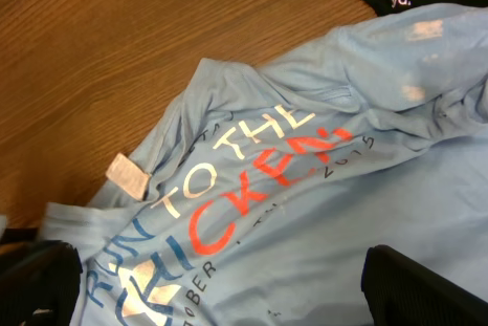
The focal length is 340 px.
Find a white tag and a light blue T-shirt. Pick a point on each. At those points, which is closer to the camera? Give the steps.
White tag: pixel (125, 174), depth ≈ 33.5 cm
Light blue T-shirt: pixel (353, 148), depth ≈ 29.1 cm
Depths: 29.1 < 33.5
Closer: light blue T-shirt
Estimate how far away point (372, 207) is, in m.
0.283
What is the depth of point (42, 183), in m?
0.370
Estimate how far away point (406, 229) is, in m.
0.272
